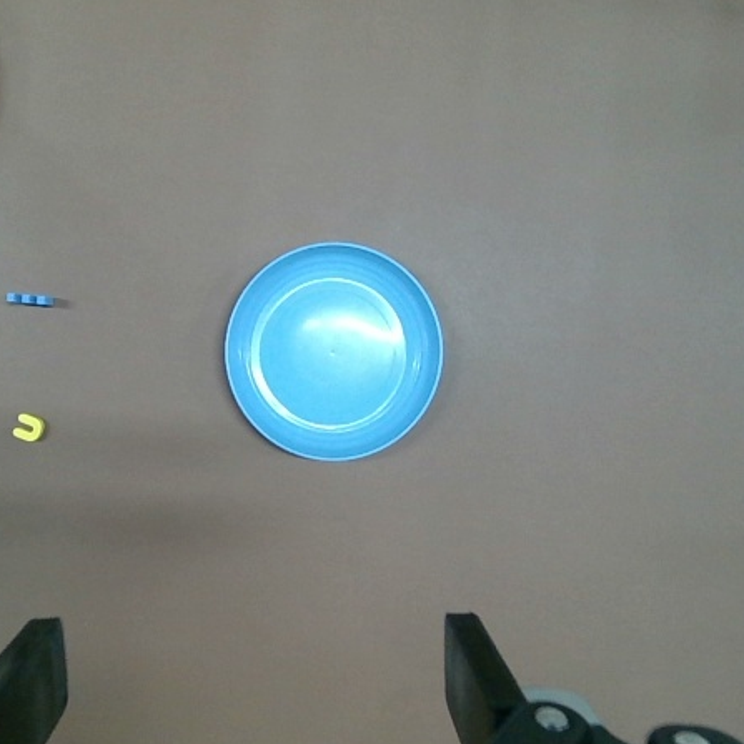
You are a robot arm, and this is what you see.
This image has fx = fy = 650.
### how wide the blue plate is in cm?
19.7 cm.

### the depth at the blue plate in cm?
60.1 cm.

